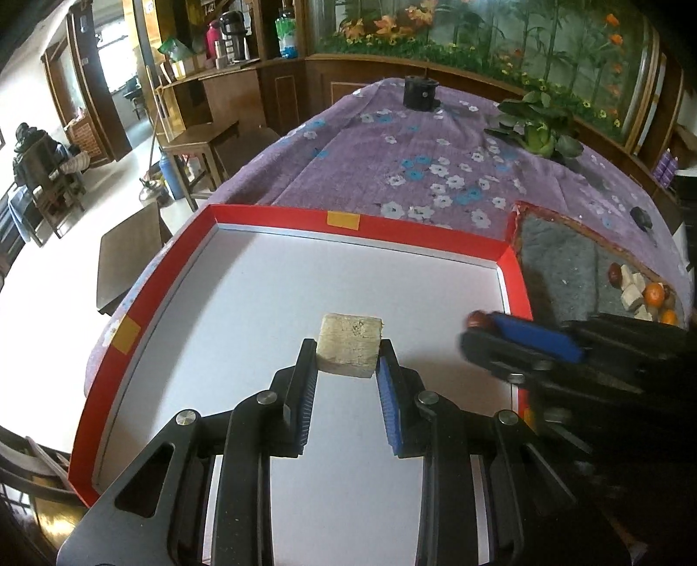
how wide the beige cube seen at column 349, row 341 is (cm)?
To fit around the beige cube seen at column 349, row 341, the fingers should spread 2.5cm.
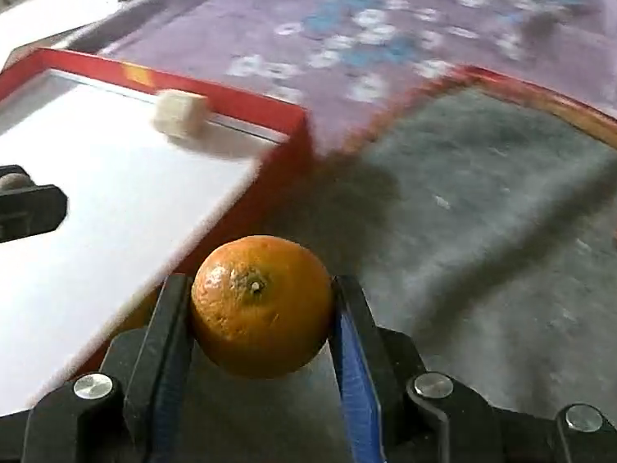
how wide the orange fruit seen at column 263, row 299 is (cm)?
To fit around the orange fruit seen at column 263, row 299, the fingers should spread 3.1cm.
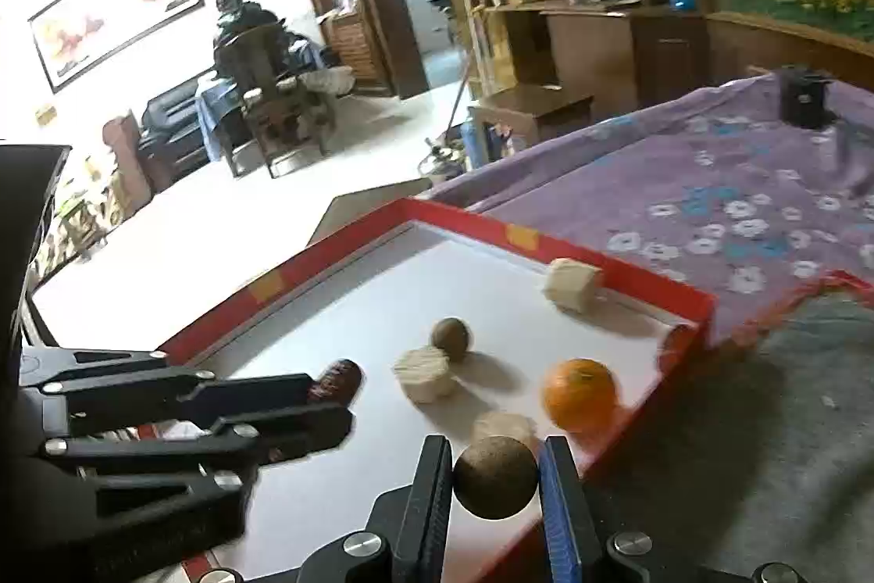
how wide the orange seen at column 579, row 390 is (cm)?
To fit around the orange seen at column 579, row 390, the fingers should spread 3.2cm.
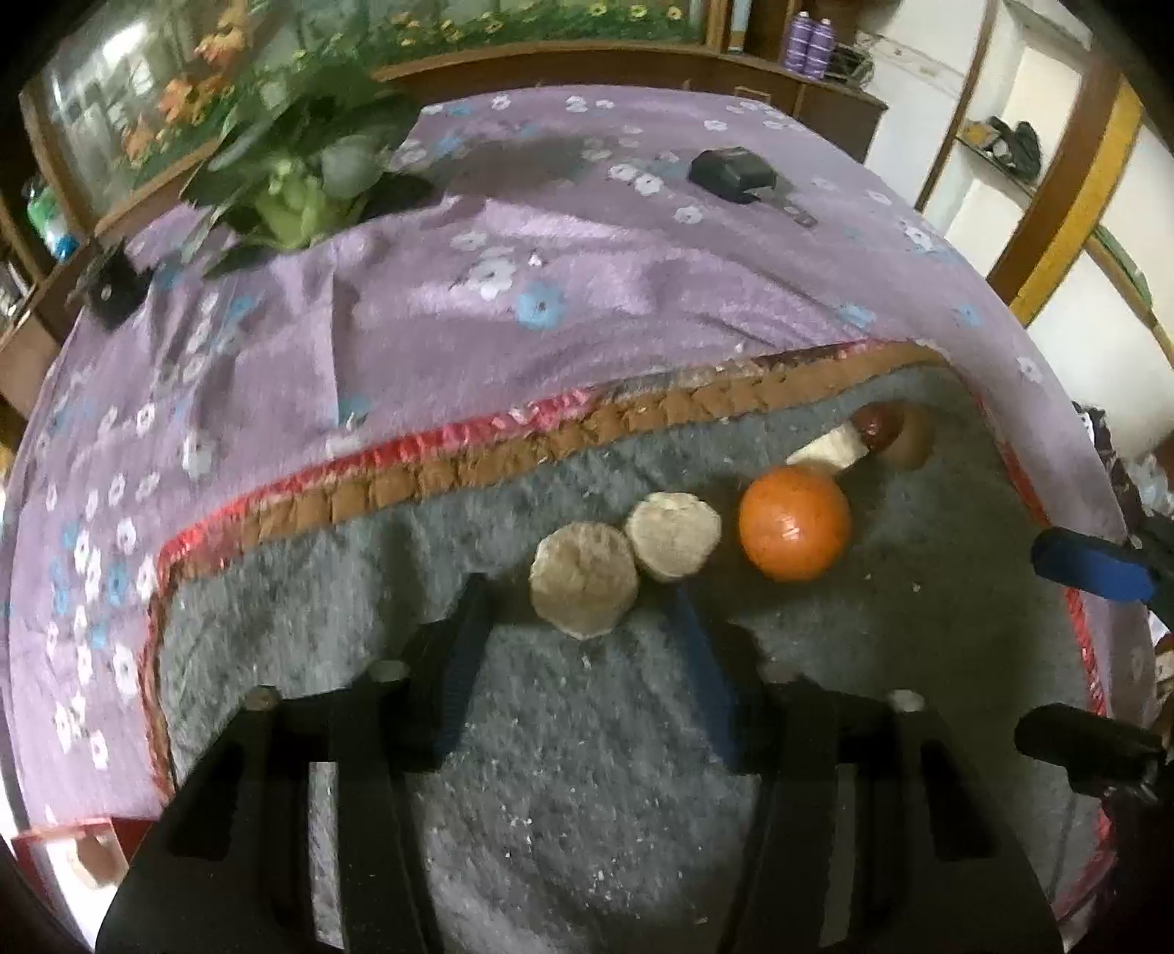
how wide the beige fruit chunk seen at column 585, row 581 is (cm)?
To fit around the beige fruit chunk seen at column 585, row 581, the fingers should spread 2.8cm.
